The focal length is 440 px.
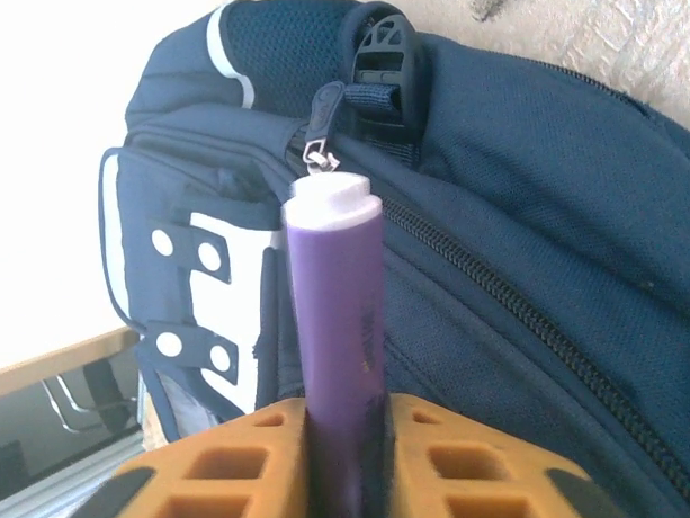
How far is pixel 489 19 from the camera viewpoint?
0.183 m

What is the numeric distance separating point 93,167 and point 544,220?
494 millimetres

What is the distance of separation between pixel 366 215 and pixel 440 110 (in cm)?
9.2

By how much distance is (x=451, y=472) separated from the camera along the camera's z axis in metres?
0.072

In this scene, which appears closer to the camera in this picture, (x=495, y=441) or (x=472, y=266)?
(x=495, y=441)

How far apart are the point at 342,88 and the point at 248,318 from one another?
4.16 inches

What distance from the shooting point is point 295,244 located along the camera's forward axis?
0.239 feet

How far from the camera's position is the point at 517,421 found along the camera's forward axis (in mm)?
126

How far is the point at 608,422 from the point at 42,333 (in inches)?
26.39

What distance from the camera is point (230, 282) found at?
20.4 cm

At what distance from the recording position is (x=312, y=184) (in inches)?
2.85

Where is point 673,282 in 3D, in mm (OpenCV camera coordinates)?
(83, 6, 111)

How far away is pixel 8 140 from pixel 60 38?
107mm

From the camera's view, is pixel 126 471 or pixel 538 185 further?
pixel 538 185

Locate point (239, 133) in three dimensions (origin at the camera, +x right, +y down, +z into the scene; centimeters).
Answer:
(-4.5, -5.3, 18.8)

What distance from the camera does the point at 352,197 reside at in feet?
0.231

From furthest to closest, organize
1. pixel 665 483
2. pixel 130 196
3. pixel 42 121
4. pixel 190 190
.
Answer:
1. pixel 42 121
2. pixel 130 196
3. pixel 190 190
4. pixel 665 483

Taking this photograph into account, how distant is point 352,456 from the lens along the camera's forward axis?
0.273 ft

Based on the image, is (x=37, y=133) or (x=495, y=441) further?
(x=37, y=133)

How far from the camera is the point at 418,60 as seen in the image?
0.144m

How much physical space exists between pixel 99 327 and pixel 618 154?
698 mm

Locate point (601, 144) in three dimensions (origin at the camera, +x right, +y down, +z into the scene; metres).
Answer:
(0.070, -0.031, 0.119)

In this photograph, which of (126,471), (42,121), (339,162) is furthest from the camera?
(42,121)
